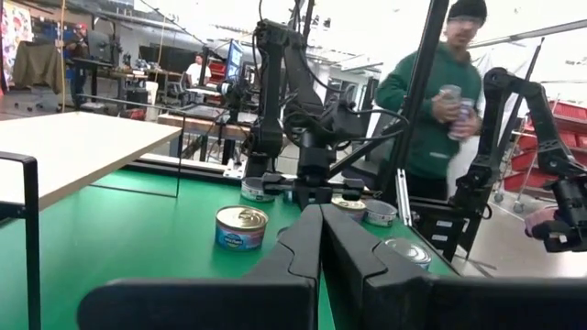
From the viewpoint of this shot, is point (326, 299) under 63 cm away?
Yes.

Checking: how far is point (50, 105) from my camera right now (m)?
Roughly 3.882 m.

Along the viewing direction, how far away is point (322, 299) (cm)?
Roughly 39.6 cm.

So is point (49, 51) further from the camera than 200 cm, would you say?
Yes.

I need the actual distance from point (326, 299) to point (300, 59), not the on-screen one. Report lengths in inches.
Roughly 18.6 in.

